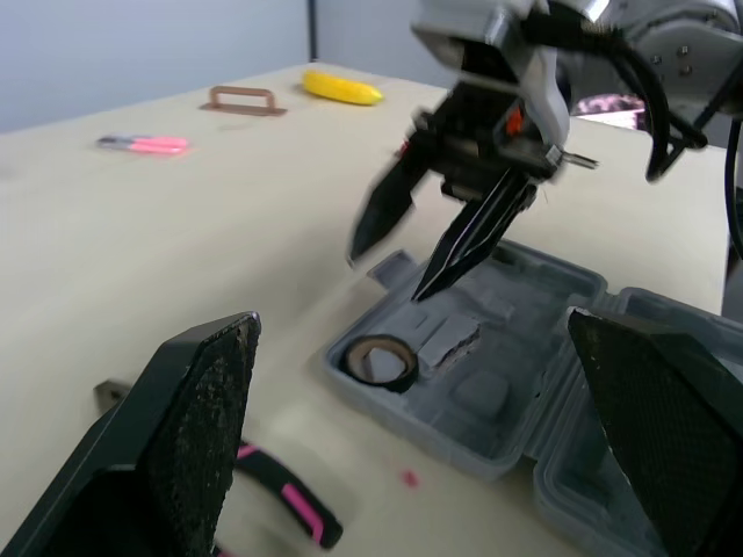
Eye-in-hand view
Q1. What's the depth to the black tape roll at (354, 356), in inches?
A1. Roughly 10.5in.

